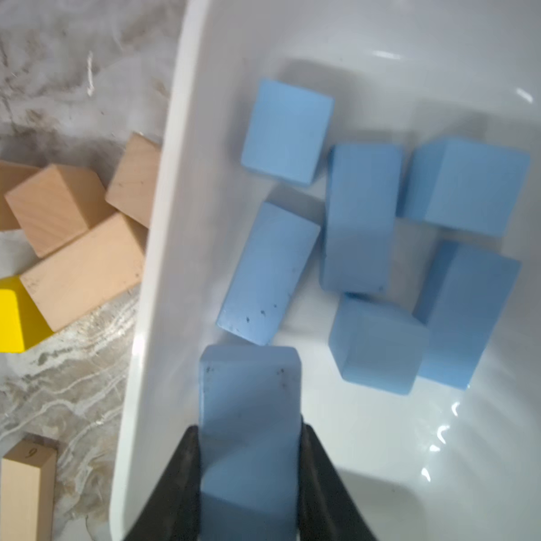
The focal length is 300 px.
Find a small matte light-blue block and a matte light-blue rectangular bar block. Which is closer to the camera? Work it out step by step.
Small matte light-blue block: at (470, 275), depth ≈ 13.2 cm
Matte light-blue rectangular bar block: at (248, 376), depth ≈ 8.3 cm
Comparison: 8.3 < 13.2
Answer: matte light-blue rectangular bar block
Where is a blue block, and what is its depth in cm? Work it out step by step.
Pixel: (290, 117)
Endpoints: (250, 122), (323, 142)
Size in the image = √((323 - 250)² + (142 - 122)²) = 76 px
Physical size ≈ 2.8 cm
Depth = focal length × physical size / size in the image = 300 × 2.8 / 76 = 11.1 cm
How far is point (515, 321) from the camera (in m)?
0.139
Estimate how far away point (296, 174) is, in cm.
11.6
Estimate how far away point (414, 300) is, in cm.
15.2
